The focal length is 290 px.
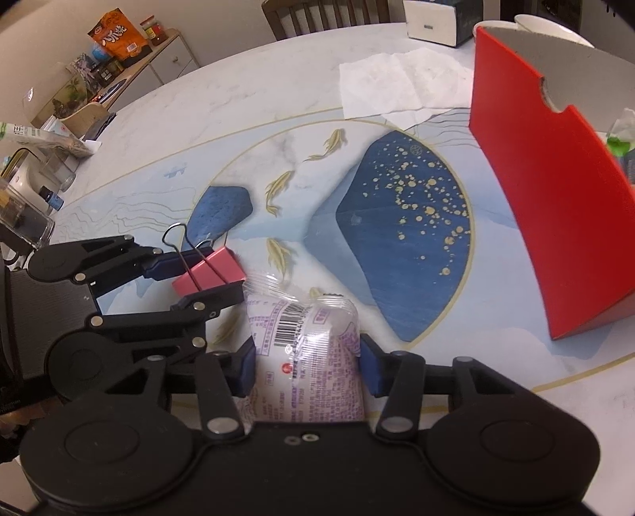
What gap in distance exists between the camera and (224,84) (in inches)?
15.72

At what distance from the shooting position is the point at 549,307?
0.144 meters

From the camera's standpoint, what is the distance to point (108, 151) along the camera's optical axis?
43.9cm

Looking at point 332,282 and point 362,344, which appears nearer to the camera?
point 362,344

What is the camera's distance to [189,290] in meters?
0.204

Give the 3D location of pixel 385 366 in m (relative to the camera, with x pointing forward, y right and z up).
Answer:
(0.097, 0.026, -0.033)

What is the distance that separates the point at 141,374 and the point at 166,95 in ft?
1.969

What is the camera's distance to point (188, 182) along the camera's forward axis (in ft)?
0.976

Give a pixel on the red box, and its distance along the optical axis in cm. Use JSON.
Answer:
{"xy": [555, 222], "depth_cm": 12.8}

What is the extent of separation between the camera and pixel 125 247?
18.2 cm

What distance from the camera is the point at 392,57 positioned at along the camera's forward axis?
1.004 feet

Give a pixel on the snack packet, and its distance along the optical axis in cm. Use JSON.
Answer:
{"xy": [305, 349], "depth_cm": 11.9}

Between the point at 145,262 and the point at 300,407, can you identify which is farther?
the point at 145,262

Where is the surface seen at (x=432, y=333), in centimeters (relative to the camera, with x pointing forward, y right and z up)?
(16.8, 7.4, -3.8)

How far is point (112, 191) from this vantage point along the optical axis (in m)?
0.354

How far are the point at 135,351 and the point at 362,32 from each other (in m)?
0.548

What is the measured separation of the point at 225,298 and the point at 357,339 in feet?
0.326

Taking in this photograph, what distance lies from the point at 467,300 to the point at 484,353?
0.036 metres

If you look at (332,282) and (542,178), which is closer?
(542,178)
